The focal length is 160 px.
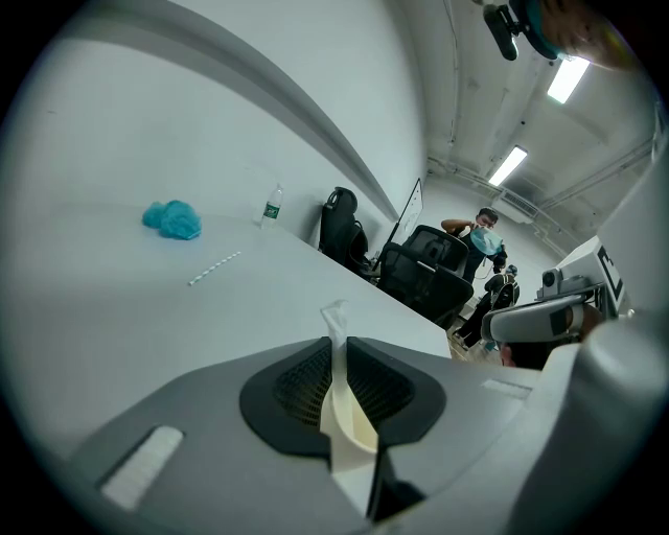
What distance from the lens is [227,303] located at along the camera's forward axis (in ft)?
0.743

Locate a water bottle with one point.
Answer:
(273, 206)

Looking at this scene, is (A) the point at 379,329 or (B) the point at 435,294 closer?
(A) the point at 379,329

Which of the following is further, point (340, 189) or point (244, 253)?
point (340, 189)

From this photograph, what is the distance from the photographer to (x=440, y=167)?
3.074 m

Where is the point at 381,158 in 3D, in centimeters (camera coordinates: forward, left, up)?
(144.3, -46.9, 113.8)

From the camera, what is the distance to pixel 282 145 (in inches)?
30.54

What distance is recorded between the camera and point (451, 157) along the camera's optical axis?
8.572 ft

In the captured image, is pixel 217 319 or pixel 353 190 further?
pixel 353 190

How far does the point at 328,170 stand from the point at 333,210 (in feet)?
1.208

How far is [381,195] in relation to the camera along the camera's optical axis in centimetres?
214.7

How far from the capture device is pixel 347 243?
1.132 m

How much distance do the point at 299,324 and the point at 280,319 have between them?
0.034 meters

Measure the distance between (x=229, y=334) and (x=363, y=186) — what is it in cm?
192.8

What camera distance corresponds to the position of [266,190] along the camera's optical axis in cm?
85.6

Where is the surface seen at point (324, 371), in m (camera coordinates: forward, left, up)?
(0.094, 0.008, -0.071)

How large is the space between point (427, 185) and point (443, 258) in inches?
164.20

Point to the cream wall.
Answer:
[350,417]

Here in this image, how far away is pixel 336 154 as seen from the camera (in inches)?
45.21
